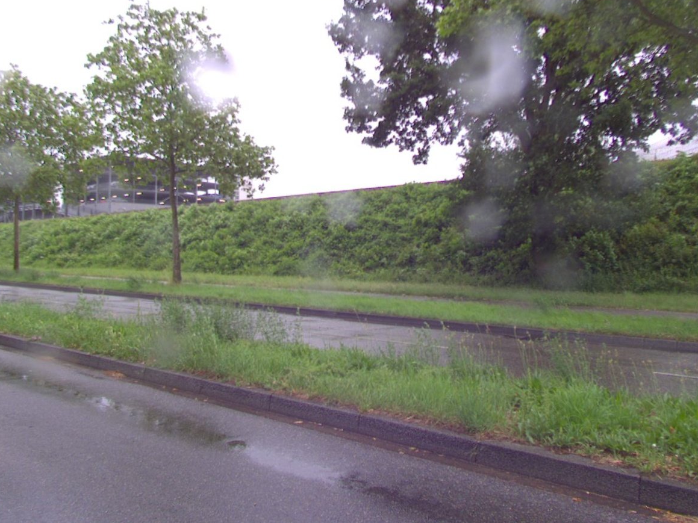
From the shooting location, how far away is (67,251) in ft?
185

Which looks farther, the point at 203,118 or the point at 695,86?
the point at 203,118

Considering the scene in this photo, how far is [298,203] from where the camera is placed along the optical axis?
1711 inches

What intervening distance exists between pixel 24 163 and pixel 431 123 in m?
20.4

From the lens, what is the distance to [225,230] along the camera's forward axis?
44.3 m

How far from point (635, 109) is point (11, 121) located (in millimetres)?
28029

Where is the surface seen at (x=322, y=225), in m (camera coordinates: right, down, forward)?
(-1.69, -2.21, 37.67)

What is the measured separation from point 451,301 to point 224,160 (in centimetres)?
1037

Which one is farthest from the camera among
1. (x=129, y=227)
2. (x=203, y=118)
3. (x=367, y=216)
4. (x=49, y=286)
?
(x=129, y=227)

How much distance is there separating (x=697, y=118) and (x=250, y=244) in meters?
26.9

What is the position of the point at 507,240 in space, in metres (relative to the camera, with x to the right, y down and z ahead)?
(6.77, -0.90, 26.13)

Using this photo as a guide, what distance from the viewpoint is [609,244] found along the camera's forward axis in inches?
972

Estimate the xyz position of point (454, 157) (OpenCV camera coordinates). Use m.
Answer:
(11.90, -11.49, 68.48)

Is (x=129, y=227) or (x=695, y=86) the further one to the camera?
(x=129, y=227)

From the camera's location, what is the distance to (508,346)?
494 inches

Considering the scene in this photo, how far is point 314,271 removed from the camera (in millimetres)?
33111

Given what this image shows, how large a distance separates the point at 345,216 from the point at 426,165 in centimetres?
1450

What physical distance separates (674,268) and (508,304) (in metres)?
9.98

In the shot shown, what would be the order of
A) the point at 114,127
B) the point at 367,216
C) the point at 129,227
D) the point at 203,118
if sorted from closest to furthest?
the point at 203,118 < the point at 114,127 < the point at 367,216 < the point at 129,227

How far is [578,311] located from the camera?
1505 cm

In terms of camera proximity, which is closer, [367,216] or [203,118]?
[203,118]

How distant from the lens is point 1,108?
32.6 m

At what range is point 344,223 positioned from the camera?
1406 inches
